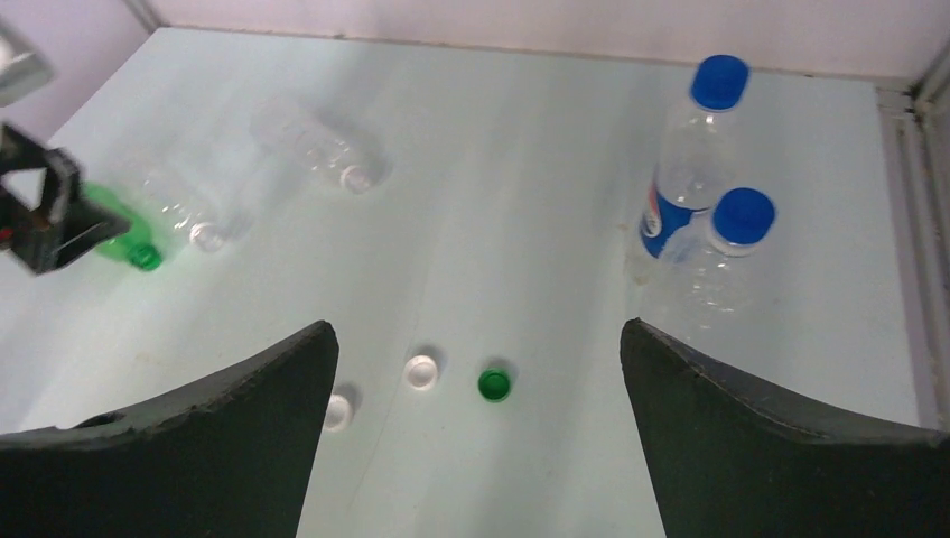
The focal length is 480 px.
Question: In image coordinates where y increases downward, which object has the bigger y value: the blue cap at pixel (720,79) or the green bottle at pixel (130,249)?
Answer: the green bottle

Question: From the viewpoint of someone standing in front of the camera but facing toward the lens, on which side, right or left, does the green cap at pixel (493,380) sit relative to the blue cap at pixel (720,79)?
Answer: right

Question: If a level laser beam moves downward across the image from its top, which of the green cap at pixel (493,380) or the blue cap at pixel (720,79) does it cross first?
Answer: the blue cap

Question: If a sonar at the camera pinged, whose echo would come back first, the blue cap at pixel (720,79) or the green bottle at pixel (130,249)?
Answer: the blue cap

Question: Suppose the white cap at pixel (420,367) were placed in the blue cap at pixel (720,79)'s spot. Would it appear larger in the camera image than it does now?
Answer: yes

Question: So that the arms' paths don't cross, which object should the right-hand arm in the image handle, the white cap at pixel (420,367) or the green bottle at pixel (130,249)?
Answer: the white cap

